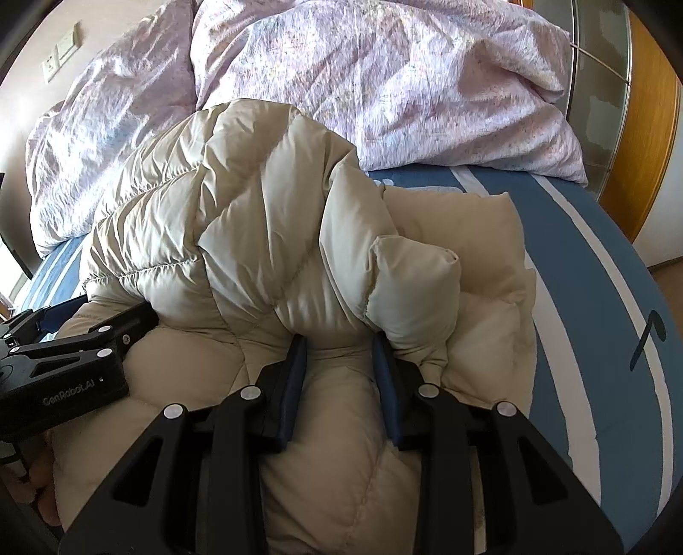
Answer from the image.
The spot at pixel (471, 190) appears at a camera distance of 25.0 cm.
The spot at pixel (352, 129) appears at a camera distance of 26.2 cm.
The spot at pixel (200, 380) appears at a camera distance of 9.4 cm.
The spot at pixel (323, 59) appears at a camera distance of 20.7 cm.
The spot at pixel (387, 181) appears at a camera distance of 27.2 cm.
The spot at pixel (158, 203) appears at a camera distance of 9.8 cm.
